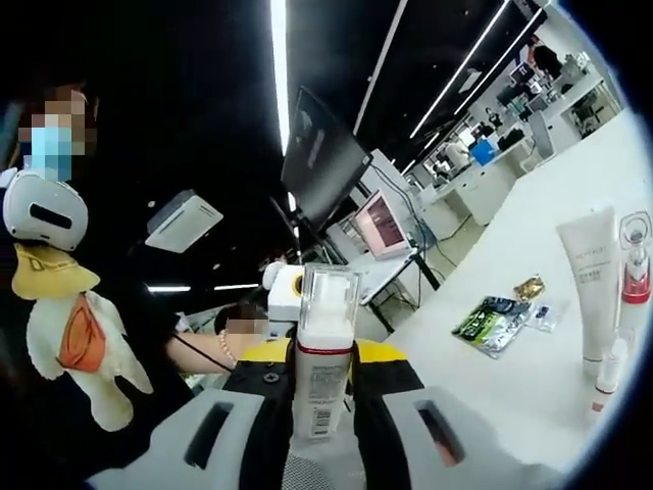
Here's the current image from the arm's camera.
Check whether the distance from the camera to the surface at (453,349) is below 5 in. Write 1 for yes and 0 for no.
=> 0
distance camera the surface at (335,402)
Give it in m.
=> Looks like 0.097 m.
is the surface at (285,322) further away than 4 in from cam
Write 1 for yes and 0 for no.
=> 1
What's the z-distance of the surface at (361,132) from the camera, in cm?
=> Its depth is about 382.1 cm.
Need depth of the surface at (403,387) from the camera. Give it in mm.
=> 62 mm.
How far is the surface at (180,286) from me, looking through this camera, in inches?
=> 149.7 in from the camera.
